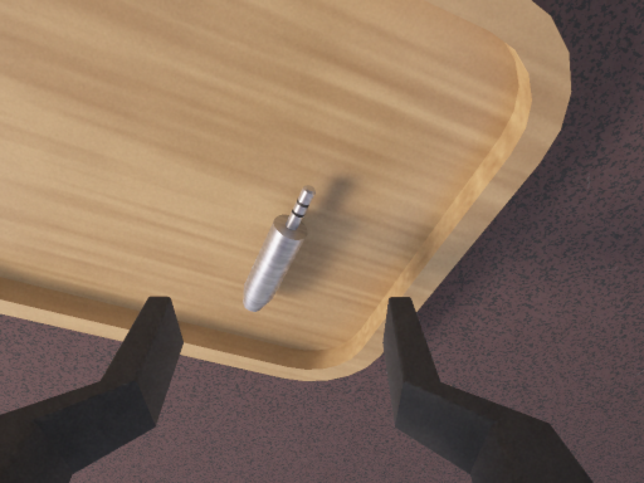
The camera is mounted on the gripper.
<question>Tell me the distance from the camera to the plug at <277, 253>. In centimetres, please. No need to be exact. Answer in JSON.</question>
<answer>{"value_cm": 12}</answer>
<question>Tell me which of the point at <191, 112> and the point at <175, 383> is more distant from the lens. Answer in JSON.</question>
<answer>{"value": "point at <175, 383>"}</answer>
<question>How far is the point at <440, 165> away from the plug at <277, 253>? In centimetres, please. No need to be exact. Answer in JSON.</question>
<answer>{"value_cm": 5}</answer>
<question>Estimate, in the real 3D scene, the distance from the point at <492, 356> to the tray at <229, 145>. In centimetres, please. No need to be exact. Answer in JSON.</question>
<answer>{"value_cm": 13}</answer>
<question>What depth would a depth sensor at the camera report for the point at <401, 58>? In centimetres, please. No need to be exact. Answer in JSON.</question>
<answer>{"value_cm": 9}</answer>
